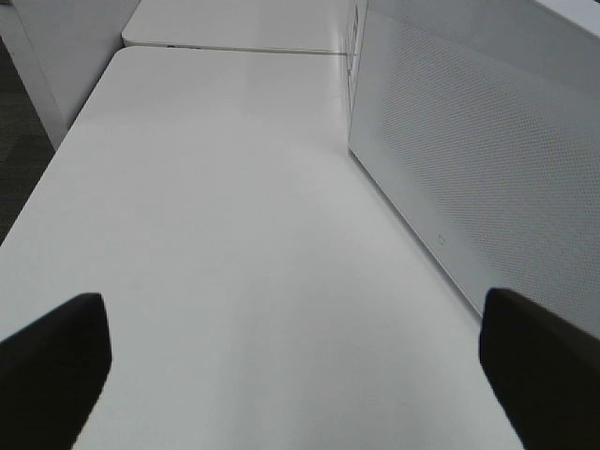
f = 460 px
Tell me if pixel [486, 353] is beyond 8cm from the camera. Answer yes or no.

yes

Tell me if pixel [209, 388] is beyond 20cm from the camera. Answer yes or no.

yes

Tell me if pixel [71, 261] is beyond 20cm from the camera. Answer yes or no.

yes

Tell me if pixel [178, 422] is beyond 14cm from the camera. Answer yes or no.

yes

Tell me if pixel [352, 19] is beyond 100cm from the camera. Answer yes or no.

no

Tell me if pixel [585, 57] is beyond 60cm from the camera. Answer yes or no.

no

